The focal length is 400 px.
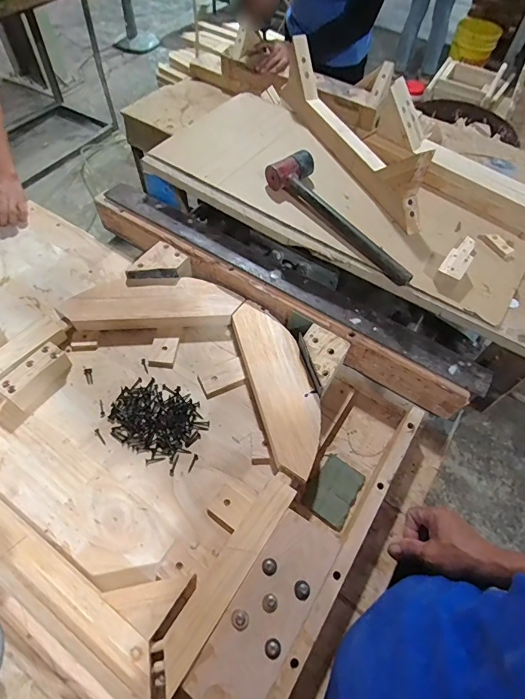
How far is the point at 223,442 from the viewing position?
63.2cm

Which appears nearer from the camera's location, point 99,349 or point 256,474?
point 256,474

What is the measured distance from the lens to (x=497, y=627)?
27.2 centimetres

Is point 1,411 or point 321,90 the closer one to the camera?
point 1,411

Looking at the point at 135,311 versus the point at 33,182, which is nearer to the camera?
the point at 135,311

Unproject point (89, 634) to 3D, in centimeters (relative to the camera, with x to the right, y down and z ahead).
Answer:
(-19.9, 33.0, 46.0)

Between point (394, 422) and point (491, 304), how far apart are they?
24.4 cm

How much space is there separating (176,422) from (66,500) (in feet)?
0.62

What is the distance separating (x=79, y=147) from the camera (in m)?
2.39

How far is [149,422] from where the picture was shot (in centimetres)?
63.8

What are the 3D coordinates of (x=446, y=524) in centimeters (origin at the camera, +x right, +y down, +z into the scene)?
(24.5, 23.3, 53.0)

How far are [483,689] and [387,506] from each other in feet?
1.21

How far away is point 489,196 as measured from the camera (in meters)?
0.70

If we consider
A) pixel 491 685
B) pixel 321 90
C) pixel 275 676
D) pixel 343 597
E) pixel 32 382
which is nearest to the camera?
pixel 491 685

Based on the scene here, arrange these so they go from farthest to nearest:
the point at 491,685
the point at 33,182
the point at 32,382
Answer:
the point at 33,182 → the point at 32,382 → the point at 491,685

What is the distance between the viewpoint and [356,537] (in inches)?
20.94

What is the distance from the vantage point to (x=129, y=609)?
18.74 inches

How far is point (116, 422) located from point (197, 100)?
1134 millimetres

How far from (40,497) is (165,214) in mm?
541

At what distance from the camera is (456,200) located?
0.75 meters

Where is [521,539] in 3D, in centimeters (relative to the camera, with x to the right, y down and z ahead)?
(89.5, 65.7, 137.3)

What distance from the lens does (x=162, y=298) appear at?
28.76 inches

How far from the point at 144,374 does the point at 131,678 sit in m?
0.41
